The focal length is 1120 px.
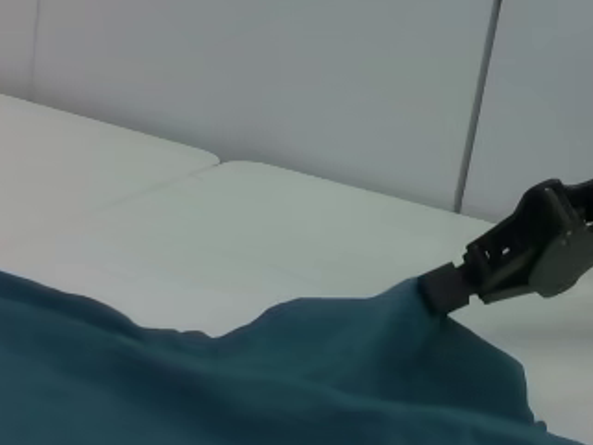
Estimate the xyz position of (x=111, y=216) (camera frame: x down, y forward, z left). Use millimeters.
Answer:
(-4, 718, 117)

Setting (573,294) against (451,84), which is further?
(451,84)

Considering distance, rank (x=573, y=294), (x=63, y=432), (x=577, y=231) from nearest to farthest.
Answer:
(x=63, y=432) < (x=577, y=231) < (x=573, y=294)

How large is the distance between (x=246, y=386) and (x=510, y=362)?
133 mm

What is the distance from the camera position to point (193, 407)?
47.6 centimetres

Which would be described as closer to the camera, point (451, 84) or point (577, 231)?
point (577, 231)

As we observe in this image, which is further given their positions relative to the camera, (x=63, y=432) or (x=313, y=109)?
(x=313, y=109)

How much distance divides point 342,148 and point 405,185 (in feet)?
0.19

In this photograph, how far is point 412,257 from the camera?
733 mm

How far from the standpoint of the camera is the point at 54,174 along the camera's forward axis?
30.89 inches

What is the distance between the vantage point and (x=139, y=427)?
0.46m

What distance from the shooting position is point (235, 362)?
1.724ft

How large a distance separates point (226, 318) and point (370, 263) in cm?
14.8

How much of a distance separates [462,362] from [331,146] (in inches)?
14.76

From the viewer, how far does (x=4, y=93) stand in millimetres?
986

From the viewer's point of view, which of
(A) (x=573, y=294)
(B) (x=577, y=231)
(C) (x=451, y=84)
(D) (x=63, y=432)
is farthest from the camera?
(C) (x=451, y=84)

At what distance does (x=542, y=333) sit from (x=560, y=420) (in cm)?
10.7

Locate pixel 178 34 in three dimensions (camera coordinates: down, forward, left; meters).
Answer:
(-0.154, 0.910, 0.096)

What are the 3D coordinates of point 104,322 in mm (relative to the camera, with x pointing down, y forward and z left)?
(46, 532, 90)

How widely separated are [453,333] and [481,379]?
0.090 ft

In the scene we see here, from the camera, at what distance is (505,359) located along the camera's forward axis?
54.0 cm

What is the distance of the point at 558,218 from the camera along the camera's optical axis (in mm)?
518

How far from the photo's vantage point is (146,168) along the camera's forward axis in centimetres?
83.1
